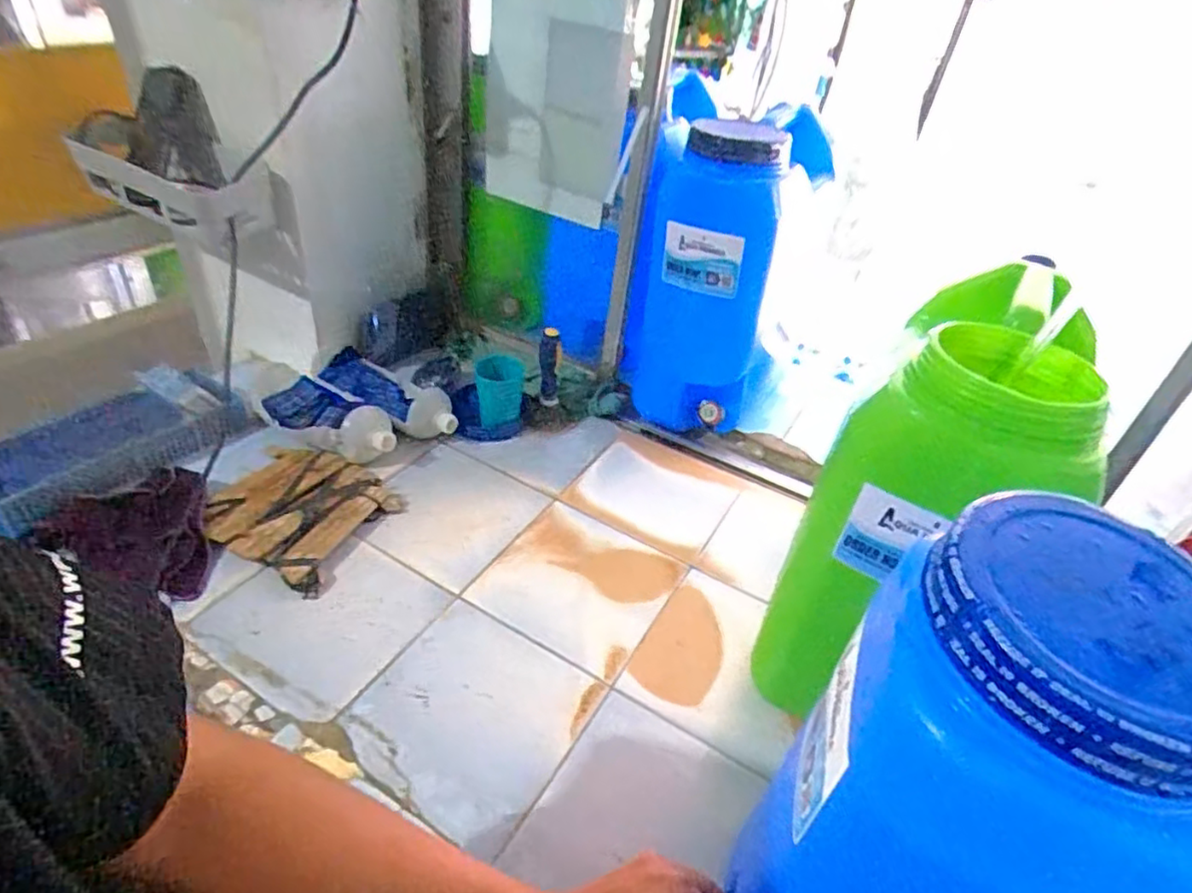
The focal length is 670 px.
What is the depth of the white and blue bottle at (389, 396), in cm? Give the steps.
Opposite edges: (327, 363), (456, 428)
Physical size ≈ 21.8 cm
Size in pixels = √((456 − 327)² + (428 − 363)²) = 144 px
Depth = focal length × physical size / size in pixels = 670 × 21.8 / 144 = 101.4 cm
